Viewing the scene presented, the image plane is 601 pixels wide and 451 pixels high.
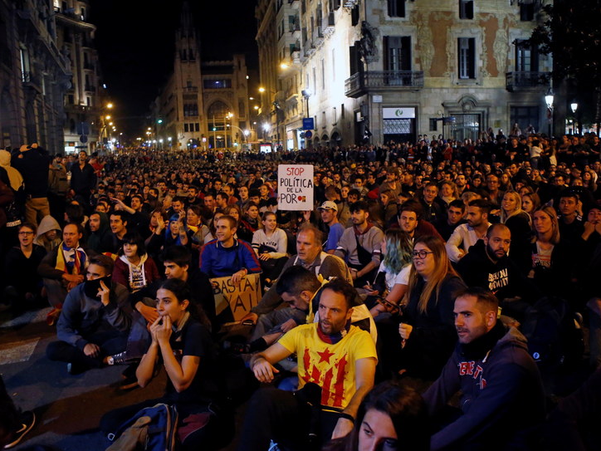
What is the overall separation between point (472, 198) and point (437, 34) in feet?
99.4

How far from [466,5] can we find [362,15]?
7130 mm

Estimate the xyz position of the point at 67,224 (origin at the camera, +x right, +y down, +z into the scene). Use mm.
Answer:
(-3328, -12, 7972)

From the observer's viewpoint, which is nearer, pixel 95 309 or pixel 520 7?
pixel 95 309

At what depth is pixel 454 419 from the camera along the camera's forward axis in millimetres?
3661

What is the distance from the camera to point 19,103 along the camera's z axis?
101ft

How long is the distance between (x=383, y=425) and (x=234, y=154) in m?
62.5

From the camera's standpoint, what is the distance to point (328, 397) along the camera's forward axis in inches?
155

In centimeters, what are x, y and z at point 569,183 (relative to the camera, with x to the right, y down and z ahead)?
(583, -90, 1202)

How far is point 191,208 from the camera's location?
31.6 feet

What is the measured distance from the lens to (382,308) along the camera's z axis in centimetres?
566

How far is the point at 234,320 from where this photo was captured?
7.22 metres

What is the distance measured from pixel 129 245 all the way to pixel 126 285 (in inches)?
19.8

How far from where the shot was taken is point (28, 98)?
34677mm

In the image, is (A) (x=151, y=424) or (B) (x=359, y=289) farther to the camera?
(B) (x=359, y=289)

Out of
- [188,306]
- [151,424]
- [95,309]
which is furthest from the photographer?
[95,309]

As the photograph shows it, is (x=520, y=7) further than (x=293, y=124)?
No

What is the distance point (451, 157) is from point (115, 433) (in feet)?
71.9

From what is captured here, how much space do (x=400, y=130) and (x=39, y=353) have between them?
32367mm

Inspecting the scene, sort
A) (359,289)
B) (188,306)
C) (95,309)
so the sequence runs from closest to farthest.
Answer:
1. (188,306)
2. (95,309)
3. (359,289)

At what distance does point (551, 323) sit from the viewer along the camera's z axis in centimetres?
534

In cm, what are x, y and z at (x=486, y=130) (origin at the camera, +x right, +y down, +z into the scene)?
(1208, -613, 3595)

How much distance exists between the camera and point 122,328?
20.0ft
